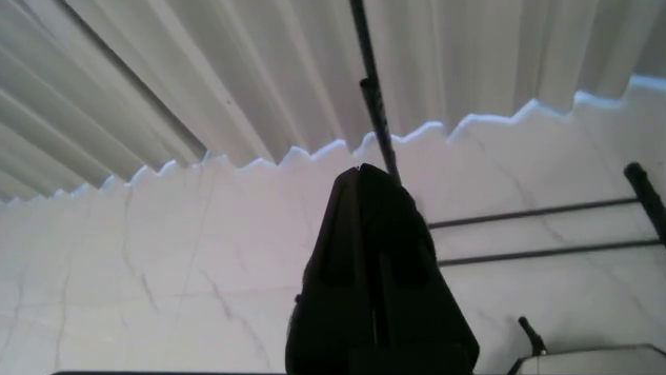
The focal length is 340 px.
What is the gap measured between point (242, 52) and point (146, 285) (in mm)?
1020

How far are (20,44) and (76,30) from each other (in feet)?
0.793

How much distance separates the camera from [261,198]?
1491mm

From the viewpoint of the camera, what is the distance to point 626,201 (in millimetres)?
1063

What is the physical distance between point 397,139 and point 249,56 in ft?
2.194

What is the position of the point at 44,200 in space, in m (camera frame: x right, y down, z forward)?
(-1.647, 0.075, 1.919)

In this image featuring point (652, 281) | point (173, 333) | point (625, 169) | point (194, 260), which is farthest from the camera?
point (194, 260)

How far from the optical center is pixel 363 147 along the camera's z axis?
1479 mm

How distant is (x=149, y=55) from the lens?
1165 mm

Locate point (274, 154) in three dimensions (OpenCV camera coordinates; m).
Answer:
(-0.266, -0.150, 1.549)

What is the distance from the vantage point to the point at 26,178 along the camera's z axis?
179.9 centimetres

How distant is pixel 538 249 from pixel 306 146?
37.98 inches

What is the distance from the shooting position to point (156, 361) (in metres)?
1.214

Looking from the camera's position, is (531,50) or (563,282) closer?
(563,282)

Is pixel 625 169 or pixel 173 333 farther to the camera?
pixel 173 333

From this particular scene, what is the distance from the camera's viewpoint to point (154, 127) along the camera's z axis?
1.526 m

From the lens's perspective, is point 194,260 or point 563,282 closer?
point 563,282

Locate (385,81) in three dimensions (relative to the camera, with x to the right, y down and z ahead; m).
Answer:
(0.193, -0.389, 1.257)

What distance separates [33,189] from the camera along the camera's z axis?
1.887 m

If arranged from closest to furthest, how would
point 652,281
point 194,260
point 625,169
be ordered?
1. point 652,281
2. point 625,169
3. point 194,260

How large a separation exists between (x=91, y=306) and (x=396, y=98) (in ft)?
5.045

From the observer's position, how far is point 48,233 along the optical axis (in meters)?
1.769

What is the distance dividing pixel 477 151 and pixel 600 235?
479 millimetres
